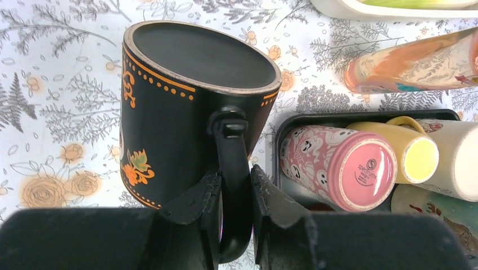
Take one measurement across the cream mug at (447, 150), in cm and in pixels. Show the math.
Actual span ≈ 9.8 cm
Endpoints: (447, 120), (447, 195)
Apparent span = 195 − 120 = 75 px
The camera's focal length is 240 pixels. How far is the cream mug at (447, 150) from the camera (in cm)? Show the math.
Distance from the camera = focal length × actual span / apparent span = 240 × 9.8 / 75 = 31.4 cm
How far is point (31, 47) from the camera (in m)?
0.251
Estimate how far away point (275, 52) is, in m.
0.325
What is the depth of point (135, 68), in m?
0.122
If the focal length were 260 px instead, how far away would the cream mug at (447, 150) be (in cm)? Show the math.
Distance from the camera = focal length × actual span / apparent span = 260 × 9.8 / 75 = 34.0 cm
